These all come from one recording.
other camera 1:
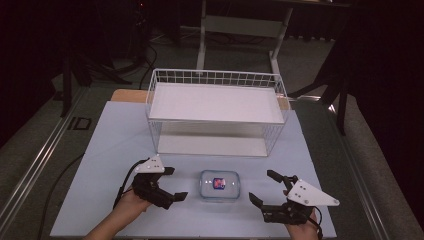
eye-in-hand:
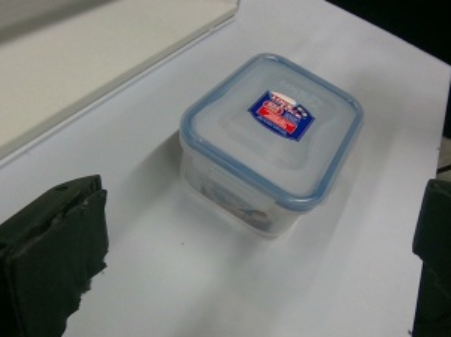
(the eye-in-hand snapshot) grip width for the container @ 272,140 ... 3.6 inches
